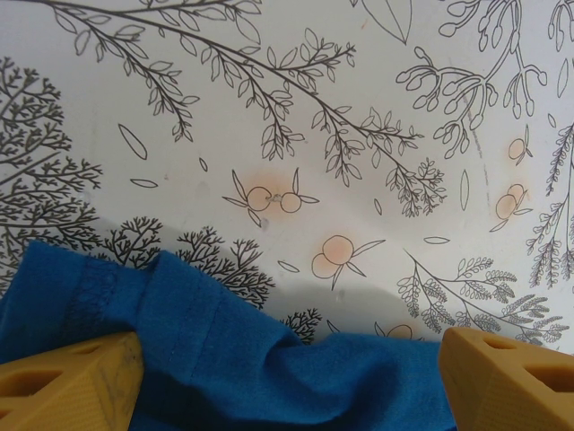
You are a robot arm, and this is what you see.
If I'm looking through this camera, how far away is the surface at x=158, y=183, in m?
Depth: 0.084 m.
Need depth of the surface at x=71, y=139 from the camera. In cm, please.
About 7.5 cm.
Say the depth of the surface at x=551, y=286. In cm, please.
14.9 cm or so.
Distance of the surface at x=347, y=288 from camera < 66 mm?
no
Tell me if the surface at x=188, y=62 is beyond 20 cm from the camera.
no
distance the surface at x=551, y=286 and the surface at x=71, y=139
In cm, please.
That's roughly 18.2 cm.
